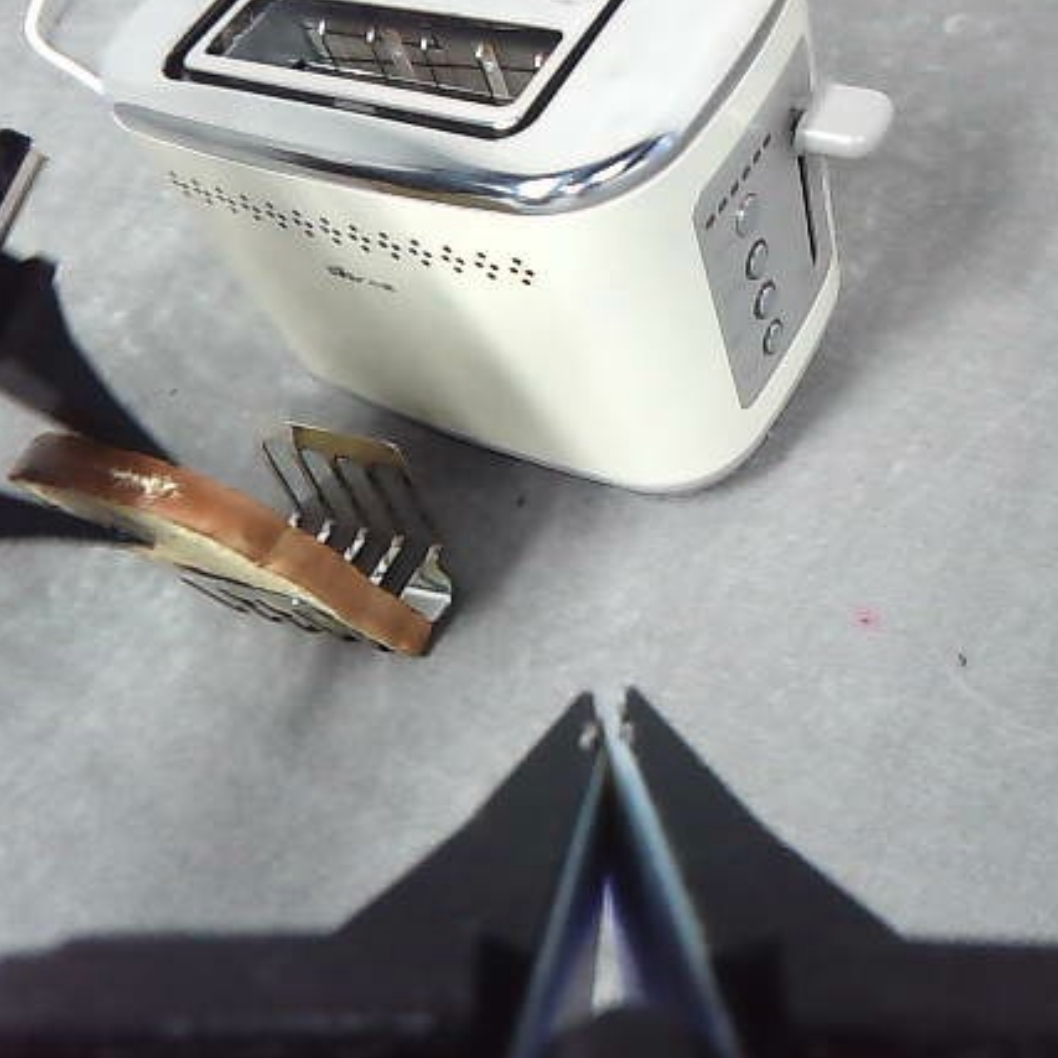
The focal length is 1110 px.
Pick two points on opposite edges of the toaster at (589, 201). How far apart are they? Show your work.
True size ≈ 24.1 cm
Edge pixels: (187, 201), (828, 201)
Size in the image = 828 - 187 = 641 px
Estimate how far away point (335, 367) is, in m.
0.498
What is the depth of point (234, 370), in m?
0.577
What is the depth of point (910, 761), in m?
0.387
